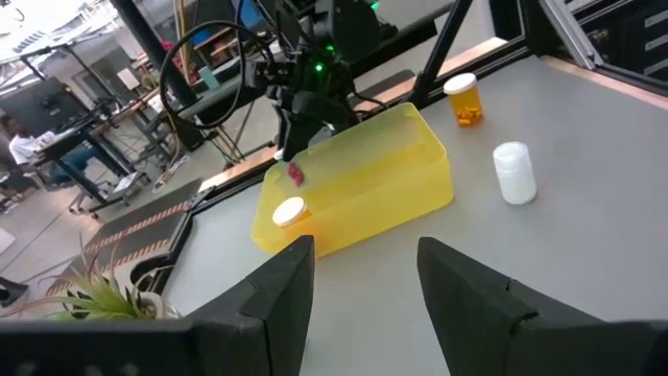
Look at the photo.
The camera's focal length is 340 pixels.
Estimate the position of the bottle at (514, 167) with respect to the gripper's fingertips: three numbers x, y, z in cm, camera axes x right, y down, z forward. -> (16.2, -4.2, 21.8)
